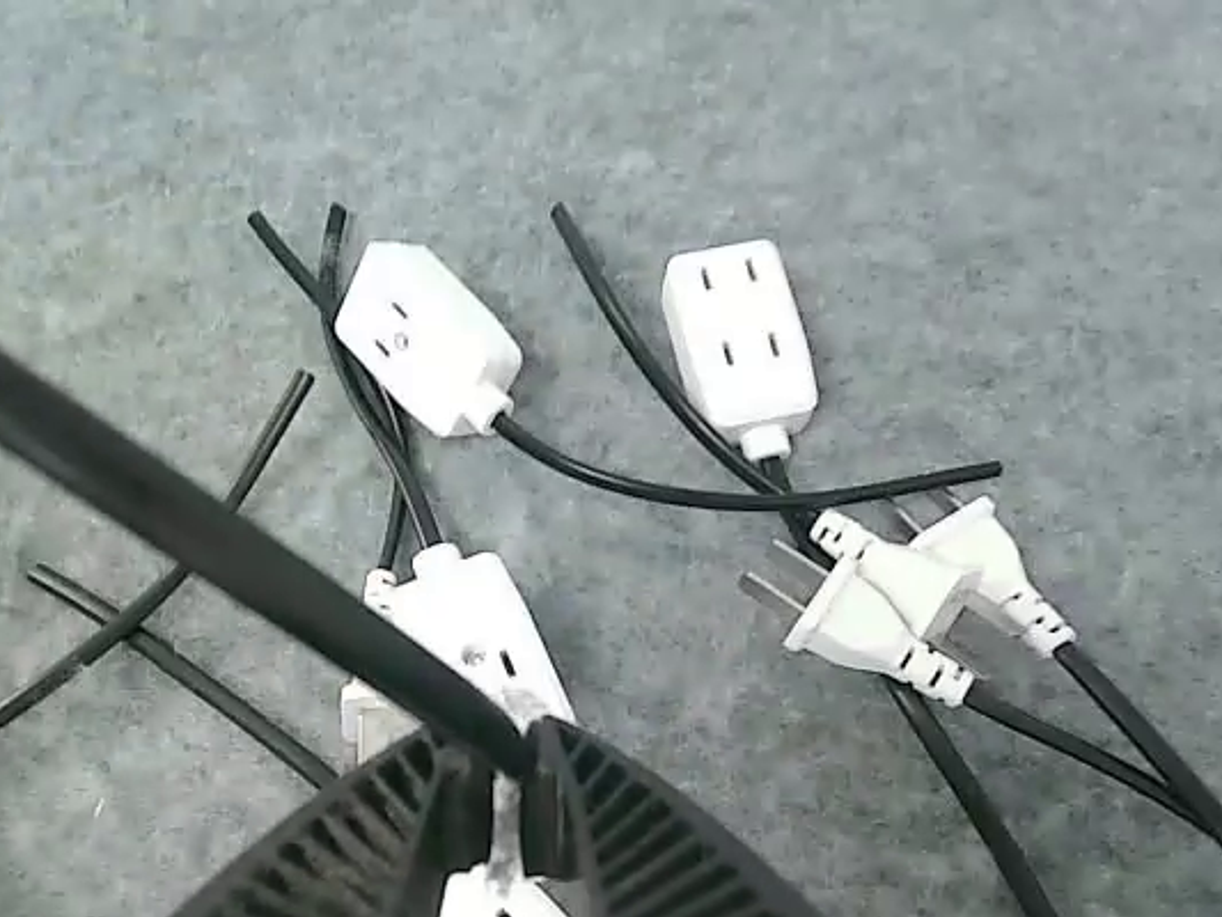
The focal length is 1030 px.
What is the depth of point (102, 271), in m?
0.307
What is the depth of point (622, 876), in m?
0.098
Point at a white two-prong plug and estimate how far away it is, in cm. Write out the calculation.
Location: (847, 624)
Edge pixels: (844, 666), (872, 586)
Span in the image = √((872 − 844)² + (666 − 586)²) = 85 px
Physical span ≈ 1.9 cm
Depth = focal length × physical span ÷ span in the image = 1030 × 1.9 ÷ 85 = 23.0 cm
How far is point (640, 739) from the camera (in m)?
0.232
